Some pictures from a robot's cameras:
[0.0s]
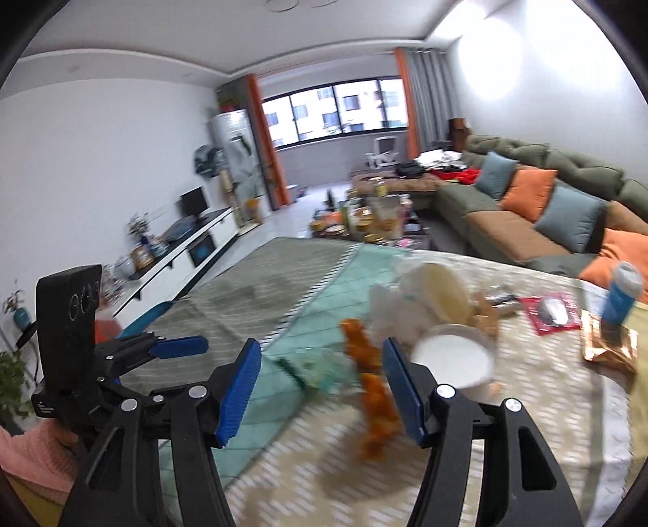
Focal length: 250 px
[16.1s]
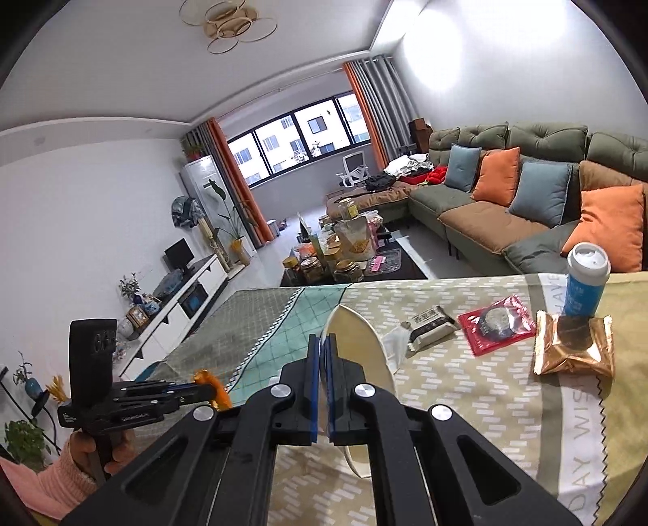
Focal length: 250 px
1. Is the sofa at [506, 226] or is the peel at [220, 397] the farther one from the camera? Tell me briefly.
The sofa, by depth.
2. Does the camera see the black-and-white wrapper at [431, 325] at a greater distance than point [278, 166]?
nope
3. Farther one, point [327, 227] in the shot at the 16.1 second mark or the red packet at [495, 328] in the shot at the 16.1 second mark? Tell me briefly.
Point [327, 227] in the shot at the 16.1 second mark is further away.
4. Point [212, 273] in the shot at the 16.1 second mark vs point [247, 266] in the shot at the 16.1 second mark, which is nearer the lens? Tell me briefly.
Point [212, 273] in the shot at the 16.1 second mark, I think.
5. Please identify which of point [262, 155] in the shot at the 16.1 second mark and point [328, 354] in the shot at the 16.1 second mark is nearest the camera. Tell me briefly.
Should be point [328, 354] in the shot at the 16.1 second mark.
